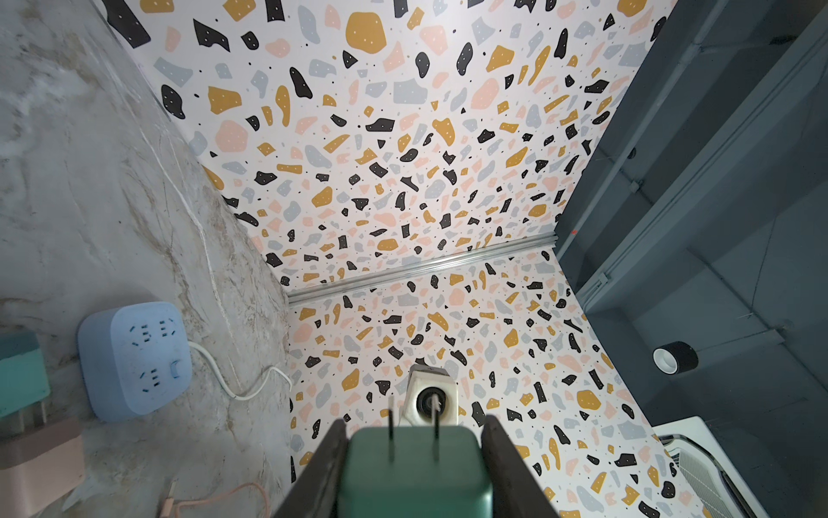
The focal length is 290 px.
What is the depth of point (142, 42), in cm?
40.6
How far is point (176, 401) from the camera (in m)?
0.345
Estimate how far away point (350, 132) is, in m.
0.586
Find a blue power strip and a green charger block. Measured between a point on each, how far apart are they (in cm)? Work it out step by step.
Blue power strip: at (134, 359), depth ≈ 26.2 cm
Green charger block: at (414, 466), depth ≈ 7.9 cm
Difference across the image ≈ 25.0 cm
Depth difference = 26.2 − 7.9 = 18.3 cm
Distance = √(difference across the image² + depth difference²) = √(25.0² + 18.3²) = 31.0 cm
